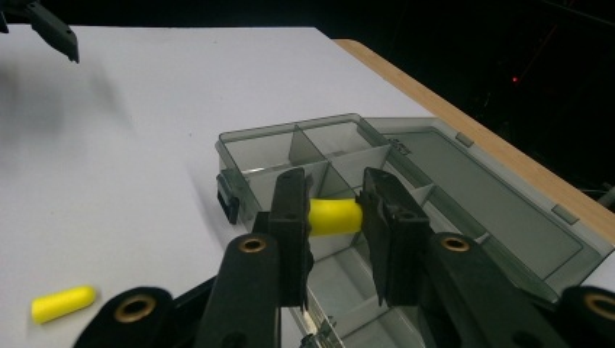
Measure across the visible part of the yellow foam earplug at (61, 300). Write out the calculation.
True size ≈ 1.1 cm
Edges: (59, 292), (67, 314)
Apparent size = √((67 − 59)² + (314 − 292)²) = 23 px
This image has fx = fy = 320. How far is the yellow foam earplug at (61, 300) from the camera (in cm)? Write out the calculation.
Distance from the camera = focal length × true size / apparent size = 320 × 1.1 / 23 = 15.3 cm
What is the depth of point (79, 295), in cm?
15.8
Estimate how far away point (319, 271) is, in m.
0.20
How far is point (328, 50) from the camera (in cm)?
50.9
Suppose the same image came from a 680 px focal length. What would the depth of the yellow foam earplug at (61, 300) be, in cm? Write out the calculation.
Distance from the camera = focal length × true size / apparent size = 680 × 1.1 / 23 = 32.5 cm
